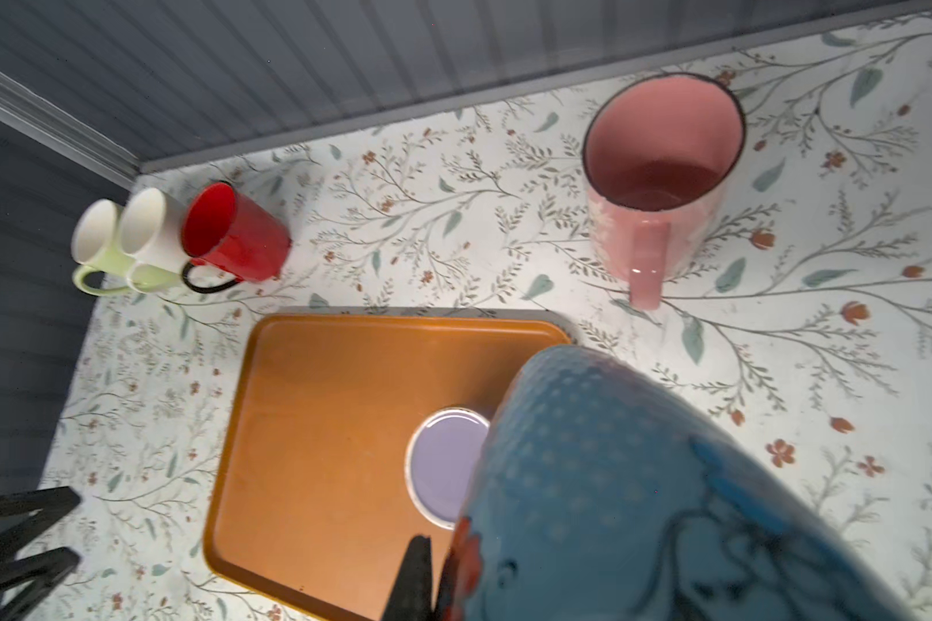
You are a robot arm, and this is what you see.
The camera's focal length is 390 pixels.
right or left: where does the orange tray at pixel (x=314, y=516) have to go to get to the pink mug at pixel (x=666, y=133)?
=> right
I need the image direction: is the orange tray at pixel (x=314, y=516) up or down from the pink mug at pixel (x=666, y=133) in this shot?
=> down
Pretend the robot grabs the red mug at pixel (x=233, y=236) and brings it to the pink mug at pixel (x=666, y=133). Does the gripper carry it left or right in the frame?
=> right
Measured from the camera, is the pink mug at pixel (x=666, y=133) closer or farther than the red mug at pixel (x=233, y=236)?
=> closer
